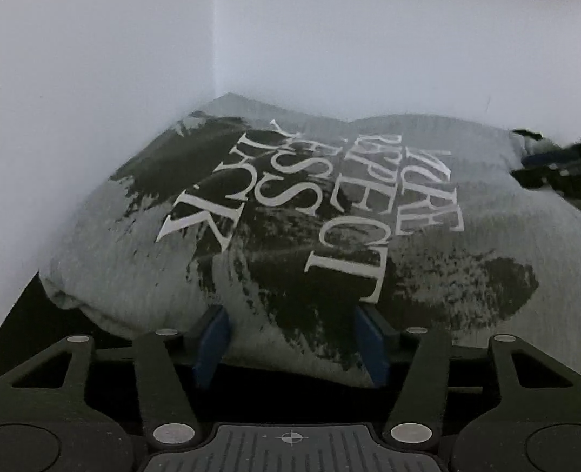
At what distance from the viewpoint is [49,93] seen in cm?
20.3

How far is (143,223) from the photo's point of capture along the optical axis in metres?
0.192

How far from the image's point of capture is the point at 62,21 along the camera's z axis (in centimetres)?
19.5

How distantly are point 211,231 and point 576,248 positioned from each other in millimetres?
185

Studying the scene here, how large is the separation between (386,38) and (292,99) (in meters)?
0.118

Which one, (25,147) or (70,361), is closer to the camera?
(70,361)

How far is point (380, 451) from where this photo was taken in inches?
2.17

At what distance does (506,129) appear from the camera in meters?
0.361

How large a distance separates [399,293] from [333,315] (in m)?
0.029

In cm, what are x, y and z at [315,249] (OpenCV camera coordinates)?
(1.1, 0.6, 18.1)

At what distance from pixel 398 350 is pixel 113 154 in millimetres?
245

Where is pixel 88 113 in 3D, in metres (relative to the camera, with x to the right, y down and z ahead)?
(-0.138, -0.081, 0.239)

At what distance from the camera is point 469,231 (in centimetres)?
18.1

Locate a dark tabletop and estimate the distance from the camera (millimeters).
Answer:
(13, 334), 165 millimeters

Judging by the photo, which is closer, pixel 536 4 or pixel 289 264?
pixel 289 264

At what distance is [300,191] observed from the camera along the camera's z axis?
21.1cm

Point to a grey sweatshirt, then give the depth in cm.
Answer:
(338,237), 18.7 cm

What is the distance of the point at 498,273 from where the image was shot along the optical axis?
161mm

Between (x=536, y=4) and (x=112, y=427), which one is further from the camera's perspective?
(x=536, y=4)
